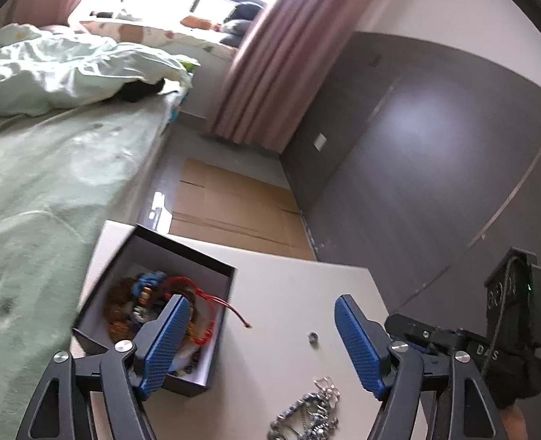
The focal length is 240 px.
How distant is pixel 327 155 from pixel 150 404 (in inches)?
51.44

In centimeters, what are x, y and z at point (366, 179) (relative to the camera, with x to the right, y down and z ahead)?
(41.3, -17.6, 96.3)

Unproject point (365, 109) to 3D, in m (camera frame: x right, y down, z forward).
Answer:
(0.477, -0.555, 1.043)

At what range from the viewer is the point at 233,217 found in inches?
42.77

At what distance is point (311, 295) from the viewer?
0.318m

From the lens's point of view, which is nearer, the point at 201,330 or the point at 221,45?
the point at 201,330

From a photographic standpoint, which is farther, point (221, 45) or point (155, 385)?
point (221, 45)

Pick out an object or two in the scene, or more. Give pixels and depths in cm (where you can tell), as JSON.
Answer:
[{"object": "dark wall", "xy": [433, 150], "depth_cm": 67.6}, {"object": "small silver ring", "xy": [313, 337]}, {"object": "white table", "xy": [290, 286], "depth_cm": 31.2}, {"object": "red cord bracelet", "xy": [206, 296]}, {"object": "dark open box", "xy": [216, 265], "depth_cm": 21.3}]

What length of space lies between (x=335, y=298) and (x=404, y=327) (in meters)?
0.186

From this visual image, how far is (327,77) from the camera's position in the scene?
56.09 inches

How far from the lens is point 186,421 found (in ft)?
0.446

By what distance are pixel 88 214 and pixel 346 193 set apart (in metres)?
1.013

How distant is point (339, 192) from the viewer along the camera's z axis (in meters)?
1.110

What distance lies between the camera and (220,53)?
125.6 cm

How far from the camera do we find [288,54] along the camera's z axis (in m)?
1.226

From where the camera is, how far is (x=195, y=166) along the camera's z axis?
1.241 metres

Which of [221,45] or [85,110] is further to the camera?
[221,45]

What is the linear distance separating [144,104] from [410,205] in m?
0.892
